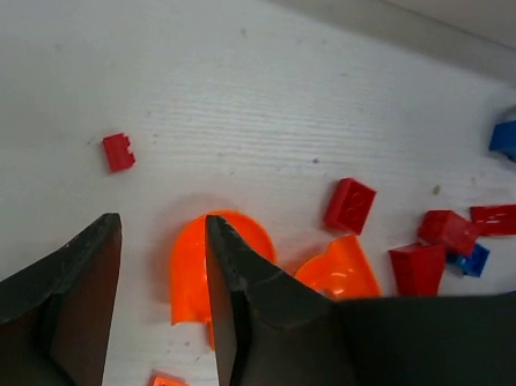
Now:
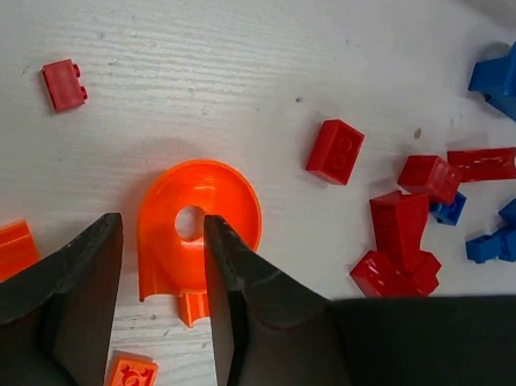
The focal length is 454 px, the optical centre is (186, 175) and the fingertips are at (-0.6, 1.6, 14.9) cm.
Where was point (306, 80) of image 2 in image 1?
[322, 144]
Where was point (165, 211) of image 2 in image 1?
[194, 251]
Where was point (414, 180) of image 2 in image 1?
[431, 233]
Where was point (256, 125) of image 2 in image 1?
[276, 183]
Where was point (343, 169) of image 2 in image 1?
[356, 221]
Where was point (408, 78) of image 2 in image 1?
[424, 140]
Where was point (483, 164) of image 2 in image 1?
[504, 219]
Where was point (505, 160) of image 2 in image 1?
out of view
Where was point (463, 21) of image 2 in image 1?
[479, 88]
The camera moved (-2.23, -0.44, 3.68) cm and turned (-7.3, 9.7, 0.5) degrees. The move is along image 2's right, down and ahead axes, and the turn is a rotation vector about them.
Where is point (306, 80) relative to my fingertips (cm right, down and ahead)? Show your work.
Same point in image 1: (322, 144)
Lens distortion: small
With the camera's turn undone = (322, 144) rotated by (7.3, -9.7, -0.5) degrees = (242, 86)
Shift in x = 242 - 306 = -64 px
Pixels from centre = 242 - 186 = 56 px
Depth = (focal length × move right - pixels from centre × move ahead) / shift = (454 × (-2.23) - 56 × 3.68) / (-64) = (-1012.42 - 206.08) / (-64) = -1218.5 / (-64) = 19.0 cm
Right of the camera = (x - centre x) × depth / focal length = (306 - 186) × 19.0 / 454 = 5.0 cm
Down from the camera = (y - centre y) × depth / focal length = (80 - 175) × 19.0 / 454 = -4.0 cm
From the fingertips = (right, down, depth) - fingertips = (5.0, -4.0, 19.0) - (-0.6, 1.6, 14.9) = (5.6, -5.6, 4.1) cm
Between the fingers? no
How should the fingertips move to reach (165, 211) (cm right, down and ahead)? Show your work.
Same point in image 1: (194, 251)
Lens distortion: small
With the camera's turn undone = (194, 251) rotated by (7.3, -9.7, -0.5) degrees = (117, 193)
Shift in x = 117 - 165 = -48 px
Pixels from centre = 117 - 186 = -69 px
Depth = (focal length × move right - pixels from centre × move ahead) / shift = (454 × (-2.23) - (-69) × 3.68) / (-48) = (-1012.42 - (-253.92)) / (-48) = -758.5 / (-48) = 15.8 cm
Right of the camera = (x - centre x) × depth / focal length = (165 - 186) × 15.8 / 454 = -0.7 cm
Down from the camera = (y - centre y) × depth / focal length = (211 - 175) × 15.8 / 454 = 1.3 cm
From the fingertips = (right, down, depth) - fingertips = (-0.7, 1.3, 15.8) - (-0.6, 1.6, 14.9) = (-0.1, -0.3, 0.9) cm
Between the fingers? maybe
